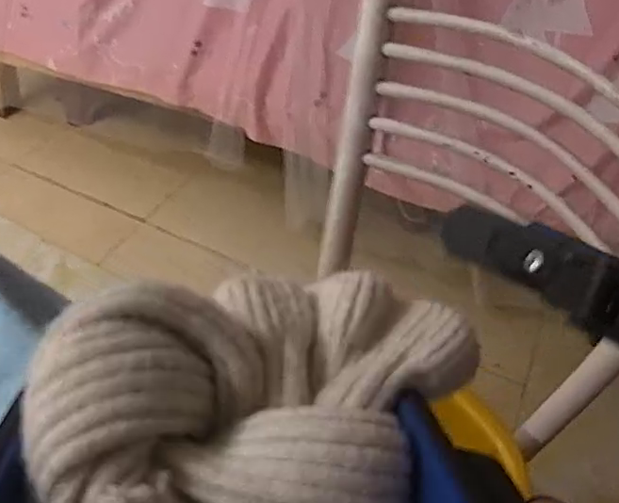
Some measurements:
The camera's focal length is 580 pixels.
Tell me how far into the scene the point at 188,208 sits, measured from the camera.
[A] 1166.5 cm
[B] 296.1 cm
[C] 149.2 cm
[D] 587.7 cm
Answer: C
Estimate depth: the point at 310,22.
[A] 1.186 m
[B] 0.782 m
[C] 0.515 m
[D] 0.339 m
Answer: A
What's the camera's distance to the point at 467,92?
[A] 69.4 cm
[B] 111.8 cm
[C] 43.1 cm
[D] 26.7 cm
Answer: B
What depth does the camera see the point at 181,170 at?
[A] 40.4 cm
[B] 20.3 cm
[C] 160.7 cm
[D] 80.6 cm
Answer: C
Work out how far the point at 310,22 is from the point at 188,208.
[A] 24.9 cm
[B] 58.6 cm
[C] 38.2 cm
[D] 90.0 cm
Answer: B
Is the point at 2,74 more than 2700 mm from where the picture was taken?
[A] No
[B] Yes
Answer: A
